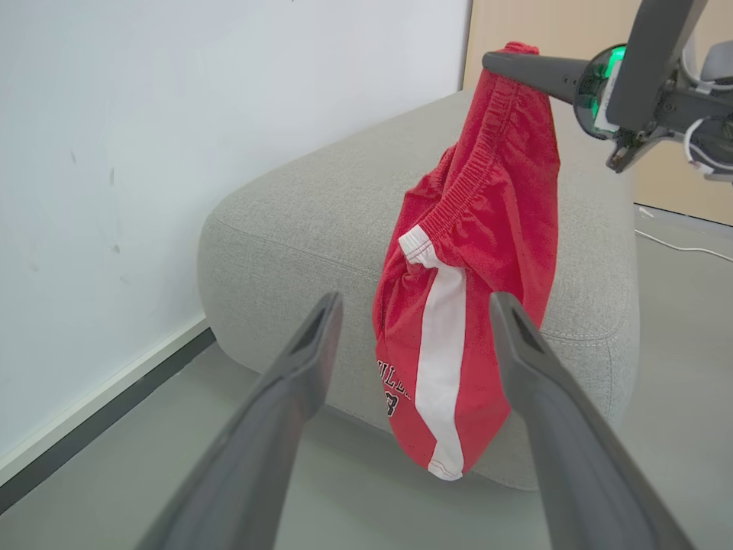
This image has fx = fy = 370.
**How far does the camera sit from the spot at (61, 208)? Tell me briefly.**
The camera is separated from the spot at (61, 208) by 46.9 centimeters.

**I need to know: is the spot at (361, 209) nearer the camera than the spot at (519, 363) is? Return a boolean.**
false

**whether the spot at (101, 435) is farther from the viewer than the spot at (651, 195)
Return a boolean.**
false

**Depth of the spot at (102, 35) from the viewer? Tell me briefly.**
Looking through the camera, the spot at (102, 35) is about 45.3 centimeters away.

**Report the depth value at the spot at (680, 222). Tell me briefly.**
The depth of the spot at (680, 222) is 109.8 centimeters.

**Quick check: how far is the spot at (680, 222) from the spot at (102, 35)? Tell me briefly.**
As the crow flies, the spot at (680, 222) to the spot at (102, 35) is 149.5 centimeters.

